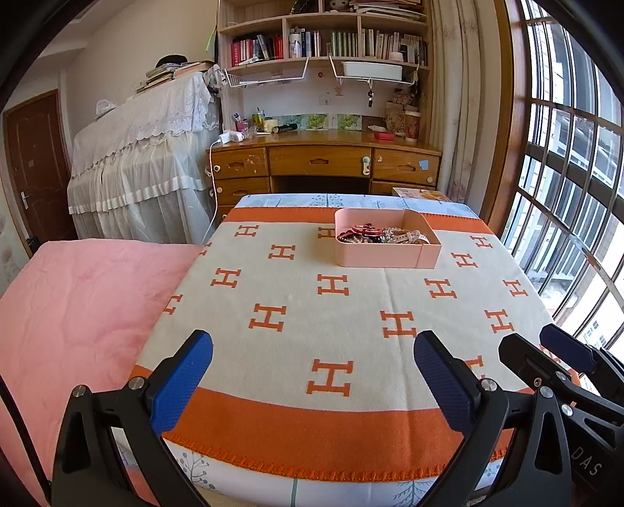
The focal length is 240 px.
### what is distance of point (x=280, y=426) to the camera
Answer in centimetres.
Estimated at 20.1 cm.

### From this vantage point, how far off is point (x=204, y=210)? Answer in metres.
I'd say 1.279 m.

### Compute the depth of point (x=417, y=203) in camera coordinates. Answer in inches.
Point (x=417, y=203) sits about 23.5 in away.

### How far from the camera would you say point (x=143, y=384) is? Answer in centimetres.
About 6.4 cm.

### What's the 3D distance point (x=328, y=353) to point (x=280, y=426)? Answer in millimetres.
I'd say 103 mm.

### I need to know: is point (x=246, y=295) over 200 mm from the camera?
Yep.

